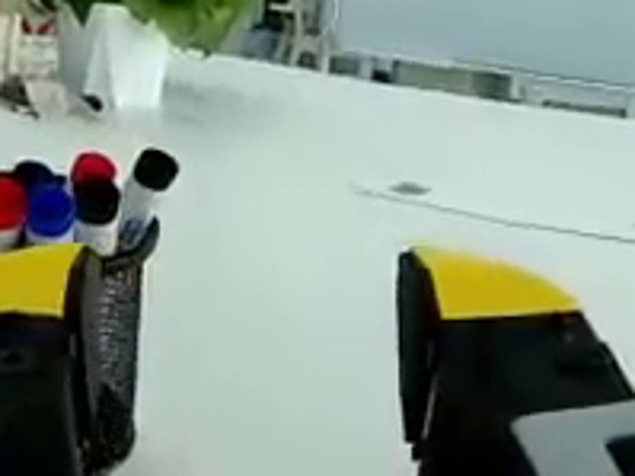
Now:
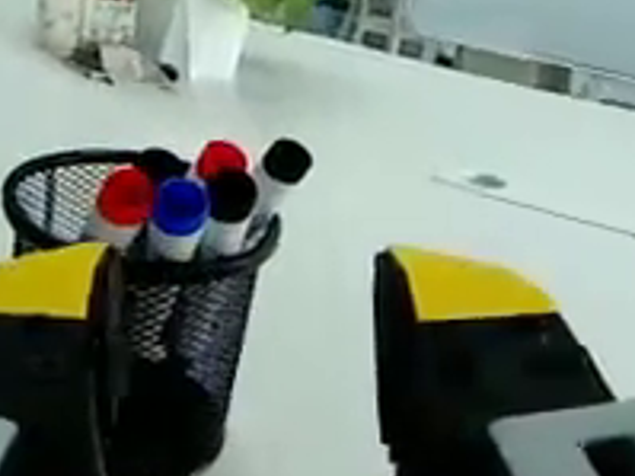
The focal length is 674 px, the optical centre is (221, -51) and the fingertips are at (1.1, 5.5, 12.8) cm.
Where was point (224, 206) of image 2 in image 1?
[92, 210]
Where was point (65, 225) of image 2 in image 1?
out of view
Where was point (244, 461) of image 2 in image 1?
[152, 461]
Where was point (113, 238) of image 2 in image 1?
out of view
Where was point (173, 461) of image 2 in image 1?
[90, 460]
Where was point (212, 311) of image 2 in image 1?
[107, 312]
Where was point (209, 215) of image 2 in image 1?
[76, 218]
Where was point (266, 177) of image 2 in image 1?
[135, 184]
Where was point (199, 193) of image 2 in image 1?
[66, 198]
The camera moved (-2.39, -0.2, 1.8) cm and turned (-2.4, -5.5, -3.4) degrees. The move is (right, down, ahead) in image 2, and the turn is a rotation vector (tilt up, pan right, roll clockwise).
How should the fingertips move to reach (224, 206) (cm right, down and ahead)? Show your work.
Same point in image 1: (92, 210)
Lens distortion: too large to triangulate
Estimated depth ≈ 16.8 cm
Right of the camera ≈ 0.1 cm
Down from the camera ≈ 6.8 cm
Offset = (right, down, depth) - fingertips = (0.1, 6.8, 16.8) - (1.1, 5.5, 12.8) = (-1.0, 1.3, 4.0) cm
Would closing now pinch that exact spot? no
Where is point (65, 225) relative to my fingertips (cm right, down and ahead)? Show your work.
Same point in image 1: out of view, so can't triangulate
Estimated depth ≈ 22.3 cm
Right of the camera ≈ -5.6 cm
Down from the camera ≈ 9.9 cm
Offset = (right, down, depth) - fingertips = (-5.6, 9.9, 22.3) - (1.1, 5.5, 12.8) = (-6.7, 4.4, 9.5) cm
Would closing now pinch that exact spot? no
